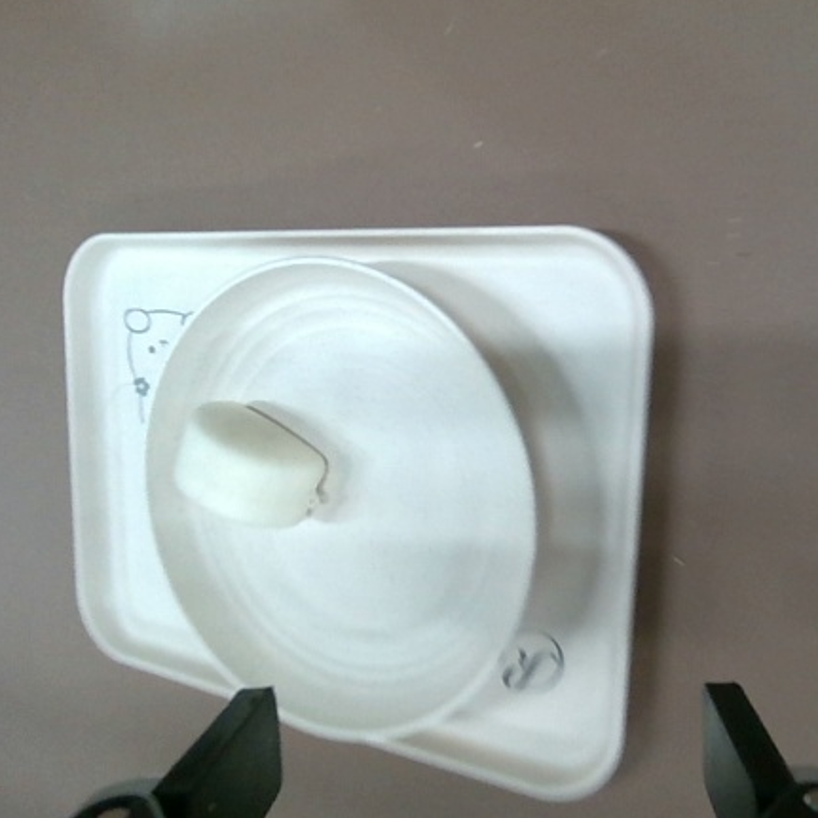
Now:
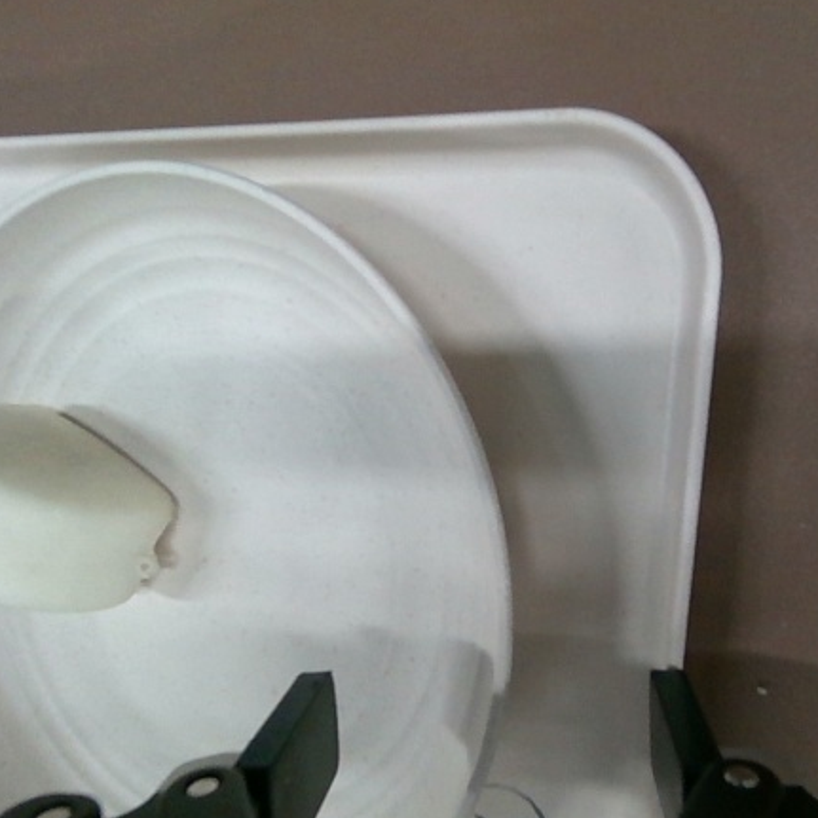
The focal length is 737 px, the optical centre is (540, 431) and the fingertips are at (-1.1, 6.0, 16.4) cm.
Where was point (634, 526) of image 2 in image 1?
[608, 464]
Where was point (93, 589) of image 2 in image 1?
[285, 514]
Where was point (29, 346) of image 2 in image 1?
[228, 364]
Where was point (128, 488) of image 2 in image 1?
[299, 453]
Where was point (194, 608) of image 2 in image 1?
[339, 528]
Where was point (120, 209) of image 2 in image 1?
[292, 284]
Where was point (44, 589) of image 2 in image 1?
[259, 513]
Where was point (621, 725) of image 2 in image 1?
[603, 596]
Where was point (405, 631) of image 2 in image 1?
[472, 535]
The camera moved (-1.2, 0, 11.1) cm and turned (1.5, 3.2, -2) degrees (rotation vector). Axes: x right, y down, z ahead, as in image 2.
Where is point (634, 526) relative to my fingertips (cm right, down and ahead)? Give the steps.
Same point in image 1: (608, 464)
Lens distortion: small
Corrected for the turn = (608, 464) rotated by (-1.5, -3.2, 2) degrees = (565, 485)
Disparity in x = 565 − 634 = -69 px
Pixels from centre = 565 − 540 = 25 px
Depth = (focal length × move right − pixels from centre × move ahead) ÷ disparity = (737 × (-1.2) − 25 × 11.1) ÷ (-69) = (-884.4 − 277.5) ÷ (-69) = -1161.9 ÷ (-69) = 16.8 cm
Right of the camera = (x − centre x) × depth ÷ focal length = (634 − 540) × 16.8 ÷ 737 = 2.1 cm
Down from the camera = (y − centre y) × depth ÷ focal length = (526 − 431) × 16.8 ÷ 737 = 2.2 cm
Offset = (right, down, depth) − fingertips = (2.1, 2.2, 16.8) − (-1.1, 6.0, 16.4) = (3.2, -3.8, 0.4) cm
Between the fingers? no
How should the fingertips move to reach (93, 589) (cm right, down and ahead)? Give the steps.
Same point in image 1: (285, 514)
Lens distortion: small
Corrected for the turn = (285, 514) rotated by (-1.5, -3.2, 2) degrees = (234, 526)
Disparity in x = 234 − 93 = 141 px
Pixels from centre = 234 − 540 = -306 px
Depth = (focal length × move right − pixels from centre × move ahead) ÷ disparity = (737 × (-1.2) − (-306) × 11.1) ÷ 141 = (-884.4 − (-3396.6)) ÷ 141 = 2512.2 ÷ 141 = 17.8 cm
Right of the camera ≈ -10.9 cm
Down from the camera ≈ 3.9 cm
Offset = (right, down, depth) − fingertips = (-10.9, 3.9, 17.8) − (-1.1, 6.0, 16.4) = (-9.8, -2.1, 1.4) cm
Between the fingers? no
